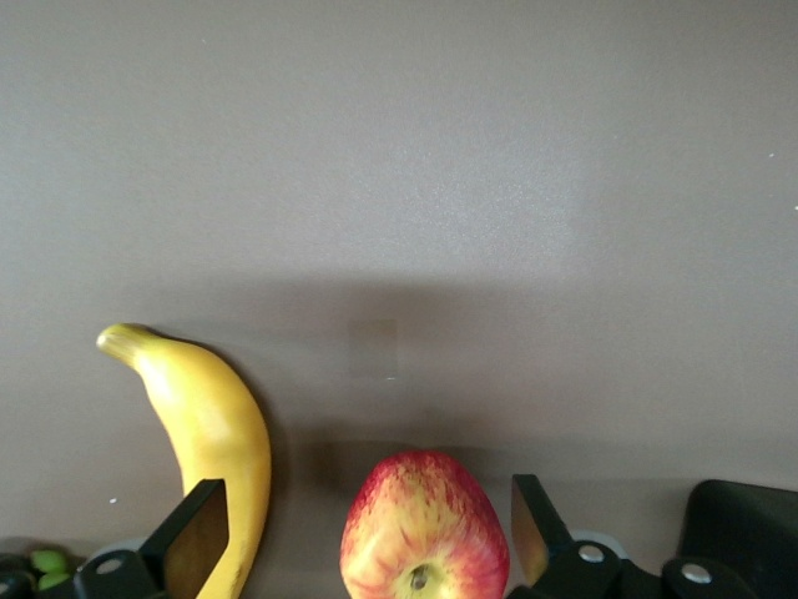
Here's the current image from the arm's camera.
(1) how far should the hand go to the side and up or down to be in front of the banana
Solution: Move 8 cm left and 1 cm up.
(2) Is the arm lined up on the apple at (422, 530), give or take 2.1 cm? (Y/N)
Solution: N
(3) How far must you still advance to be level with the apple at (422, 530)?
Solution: Close to 2 cm.
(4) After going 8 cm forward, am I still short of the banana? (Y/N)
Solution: N
